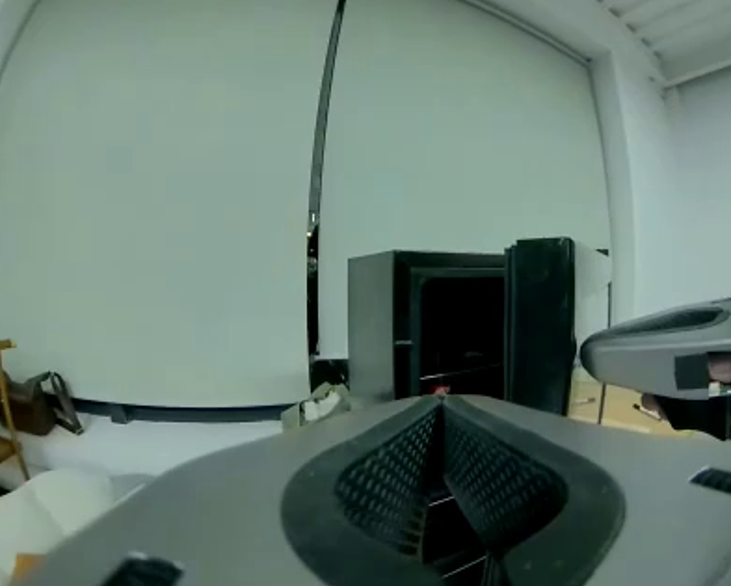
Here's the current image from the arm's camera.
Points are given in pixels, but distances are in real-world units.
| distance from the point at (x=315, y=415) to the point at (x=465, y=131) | 132.5 centimeters |
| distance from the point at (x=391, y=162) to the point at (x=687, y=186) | 250.6 centimeters |
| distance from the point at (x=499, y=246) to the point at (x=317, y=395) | 102.1 centimeters |
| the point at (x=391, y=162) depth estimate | 107.7 centimeters |
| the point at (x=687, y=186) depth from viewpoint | 123.7 centimeters |
